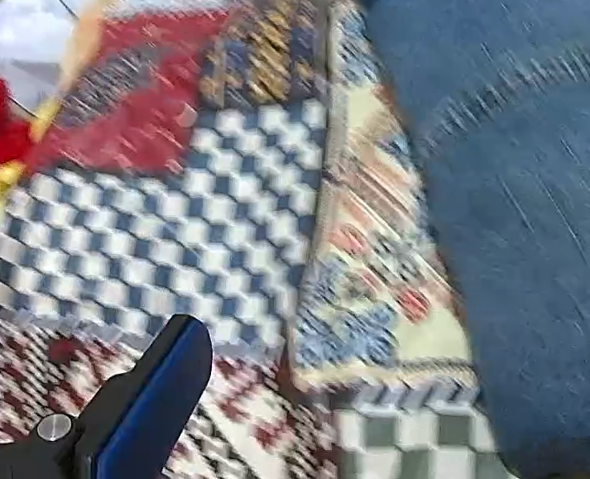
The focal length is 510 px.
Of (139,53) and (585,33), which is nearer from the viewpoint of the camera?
(585,33)

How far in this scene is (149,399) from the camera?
8.8cm

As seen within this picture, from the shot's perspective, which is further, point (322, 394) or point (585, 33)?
point (322, 394)

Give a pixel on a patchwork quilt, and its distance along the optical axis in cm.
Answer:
(151,225), 30.0 cm

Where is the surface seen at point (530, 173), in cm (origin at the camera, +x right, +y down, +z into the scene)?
(7.0, -1.9, 14.0)

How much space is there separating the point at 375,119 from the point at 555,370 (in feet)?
0.575

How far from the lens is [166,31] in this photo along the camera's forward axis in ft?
1.371

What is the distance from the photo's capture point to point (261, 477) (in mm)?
226

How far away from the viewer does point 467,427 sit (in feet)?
0.588

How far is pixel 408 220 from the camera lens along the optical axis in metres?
0.221

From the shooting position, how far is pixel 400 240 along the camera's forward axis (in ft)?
0.715

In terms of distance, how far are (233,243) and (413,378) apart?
13.7 cm

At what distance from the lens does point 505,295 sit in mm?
140

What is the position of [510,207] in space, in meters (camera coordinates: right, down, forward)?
(0.065, -0.009, 0.143)

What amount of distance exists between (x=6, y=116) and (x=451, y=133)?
1.620ft

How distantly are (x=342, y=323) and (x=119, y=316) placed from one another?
0.143m

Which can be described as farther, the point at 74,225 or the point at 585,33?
the point at 74,225

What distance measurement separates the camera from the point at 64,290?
0.938 feet
